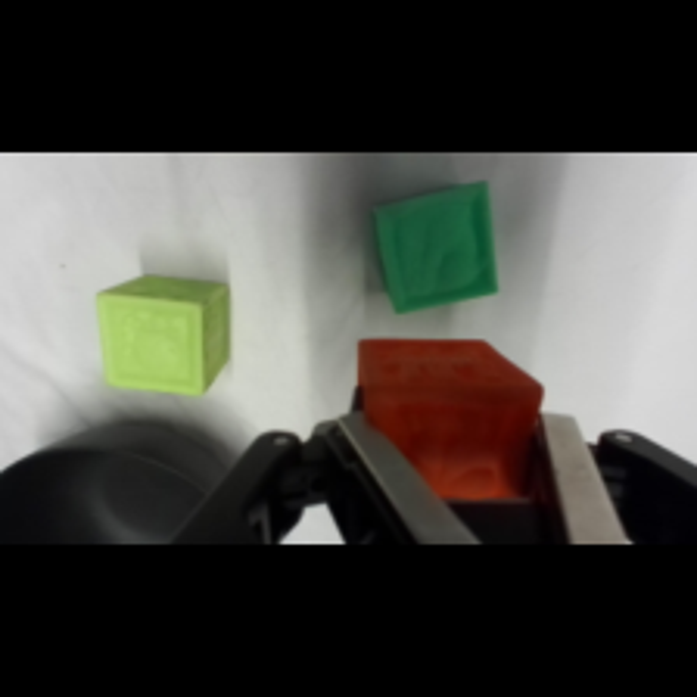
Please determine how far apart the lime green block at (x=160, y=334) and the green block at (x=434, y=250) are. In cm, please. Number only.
15.2
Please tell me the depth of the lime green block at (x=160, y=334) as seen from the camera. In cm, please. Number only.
20.5
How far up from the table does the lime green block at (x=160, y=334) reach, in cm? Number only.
4.9
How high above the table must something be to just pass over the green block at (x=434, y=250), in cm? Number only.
5.5
